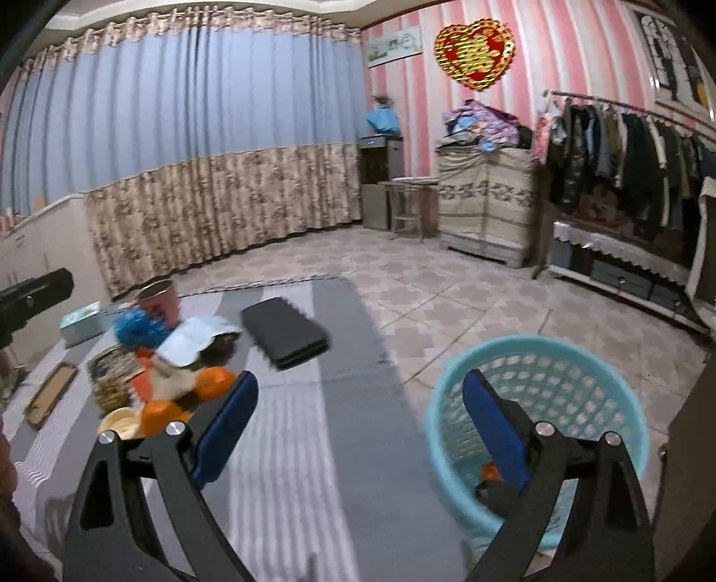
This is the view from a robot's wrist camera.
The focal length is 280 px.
Operator: In the actual world, the oranges seen at <215, 383> is how far from the pink cup seen at <158, 299>? Answer in cm.
Robot: 22 centimetres
Operator: What's the depth to the blue basket seen at <582, 358>? Answer in cm.
Robot: 25 centimetres
Operator: What is the depth value of the oranges seen at <215, 383>? Answer in cm.
Robot: 24 centimetres
Operator: Which is further off, the striped cloth seen at <313, 448> or the black case seen at <287, 333>?
Robot: The black case
Operator: Is the surface at <241, 494> more remote from the camera than the pink cup seen at <158, 299>?
Robot: No
Operator: Find the depth of the surface at <371, 123>. Answer in cm.
Robot: 252 centimetres
Operator: What's nearer the camera in this picture, the surface at <490, 317> or the surface at <445, 77>?
Robot: The surface at <490, 317>
Operator: The surface at <440, 158> or the surface at <274, 318>: which one is nearer the camera?
Robot: The surface at <274, 318>
